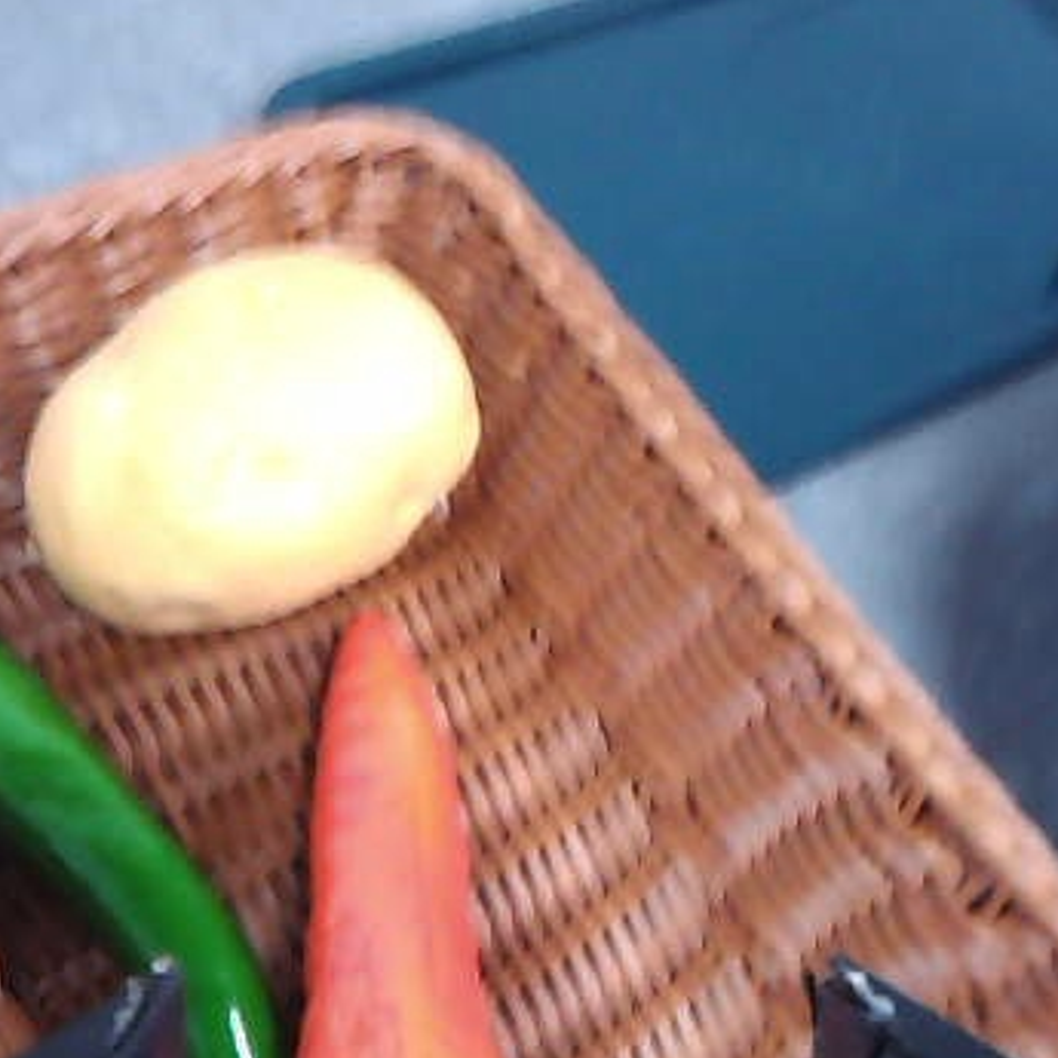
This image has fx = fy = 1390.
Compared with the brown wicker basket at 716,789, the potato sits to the left in the photo.
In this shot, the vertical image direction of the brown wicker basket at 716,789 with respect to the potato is down.
